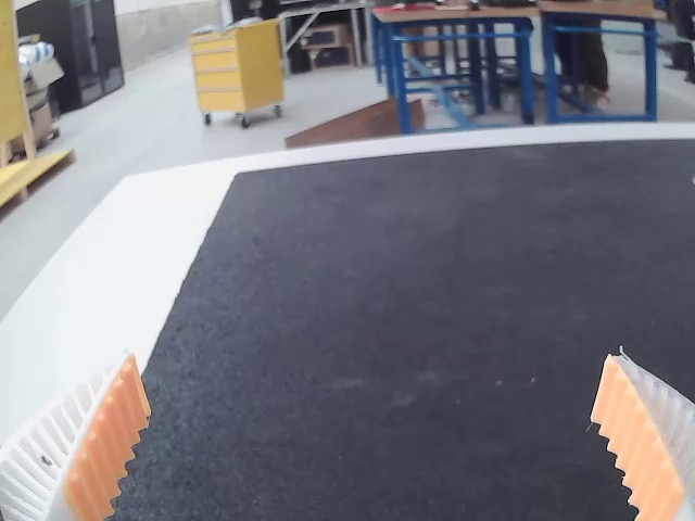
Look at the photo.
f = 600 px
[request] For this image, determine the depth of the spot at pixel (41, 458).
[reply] 8.8 centimetres
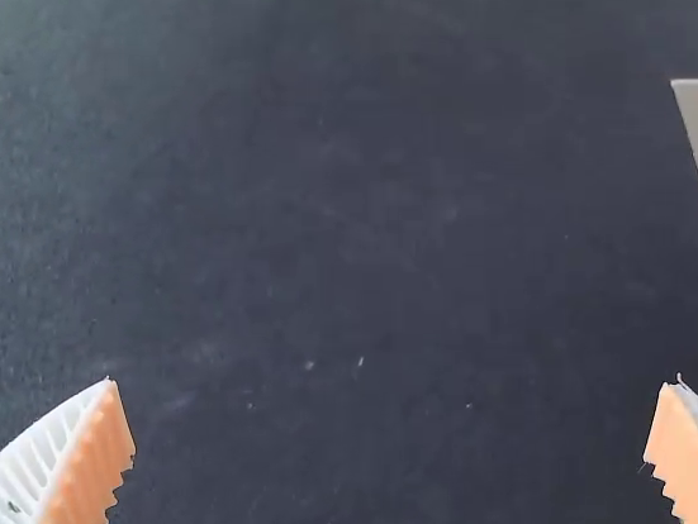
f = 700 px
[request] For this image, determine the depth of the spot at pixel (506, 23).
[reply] 48.5 centimetres
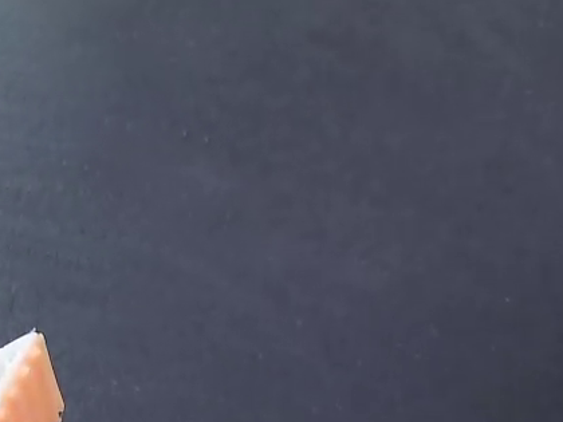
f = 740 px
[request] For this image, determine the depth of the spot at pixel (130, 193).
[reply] 33.0 centimetres
